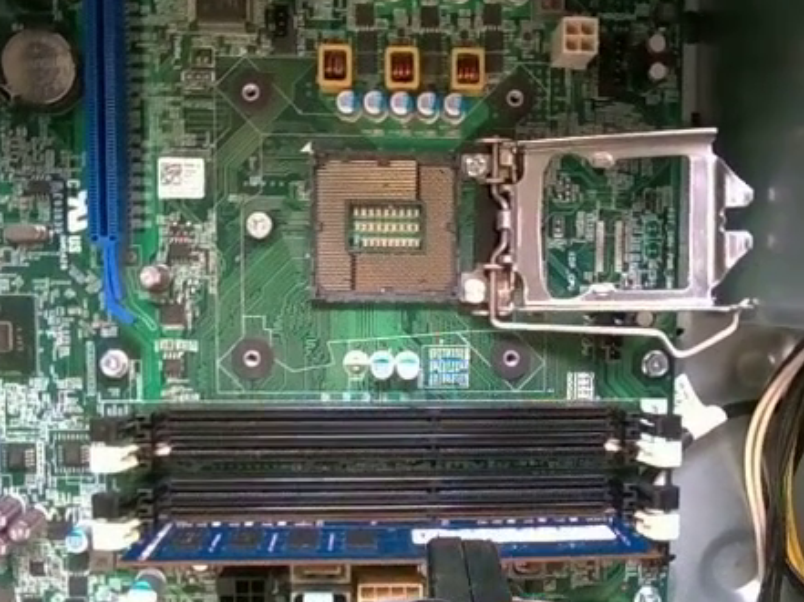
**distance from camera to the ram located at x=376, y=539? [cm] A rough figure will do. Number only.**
19

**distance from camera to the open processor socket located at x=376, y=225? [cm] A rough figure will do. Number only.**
21

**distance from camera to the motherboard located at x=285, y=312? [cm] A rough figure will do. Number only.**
21

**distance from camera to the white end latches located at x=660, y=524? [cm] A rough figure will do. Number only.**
20

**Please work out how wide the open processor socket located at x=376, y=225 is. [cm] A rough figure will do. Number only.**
4

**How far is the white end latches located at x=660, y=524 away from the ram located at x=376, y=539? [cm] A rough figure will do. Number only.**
8

